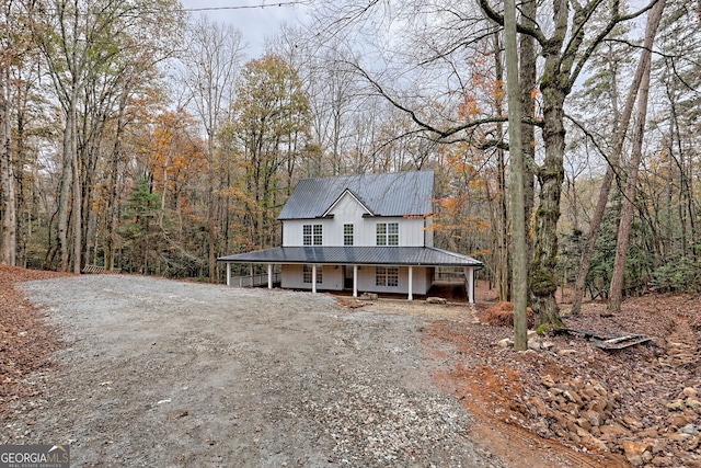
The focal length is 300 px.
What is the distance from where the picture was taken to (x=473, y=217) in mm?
14422

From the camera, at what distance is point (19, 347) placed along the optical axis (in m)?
5.09

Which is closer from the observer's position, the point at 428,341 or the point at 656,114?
the point at 428,341

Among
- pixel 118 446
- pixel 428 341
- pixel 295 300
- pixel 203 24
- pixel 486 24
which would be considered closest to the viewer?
pixel 118 446

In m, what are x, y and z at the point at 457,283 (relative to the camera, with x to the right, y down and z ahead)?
(7.69, 3.55, 21.80)

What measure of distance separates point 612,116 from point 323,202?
15.5m

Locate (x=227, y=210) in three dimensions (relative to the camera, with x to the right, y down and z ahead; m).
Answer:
(-9.11, -1.70, 22.38)

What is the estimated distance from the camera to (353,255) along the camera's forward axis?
1527 centimetres

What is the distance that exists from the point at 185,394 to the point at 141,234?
21110 mm

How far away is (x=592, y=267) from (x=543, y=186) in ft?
43.2

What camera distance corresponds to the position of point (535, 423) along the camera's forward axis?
3455mm

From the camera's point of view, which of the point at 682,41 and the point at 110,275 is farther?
the point at 110,275

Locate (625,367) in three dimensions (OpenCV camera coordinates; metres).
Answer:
(4.69, 2.28, 5.16)

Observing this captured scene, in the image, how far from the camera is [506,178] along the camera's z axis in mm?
11875

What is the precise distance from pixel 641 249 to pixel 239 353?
18.8 metres

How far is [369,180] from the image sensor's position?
60.1 ft

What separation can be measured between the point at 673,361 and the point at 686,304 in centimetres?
803

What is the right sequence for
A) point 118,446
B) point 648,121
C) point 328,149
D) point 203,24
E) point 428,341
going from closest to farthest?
point 118,446, point 428,341, point 648,121, point 203,24, point 328,149

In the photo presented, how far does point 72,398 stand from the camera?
369 cm

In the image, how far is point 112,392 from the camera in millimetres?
3857

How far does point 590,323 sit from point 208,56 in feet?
77.9

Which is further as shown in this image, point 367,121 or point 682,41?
point 367,121

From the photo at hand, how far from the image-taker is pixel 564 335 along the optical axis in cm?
608
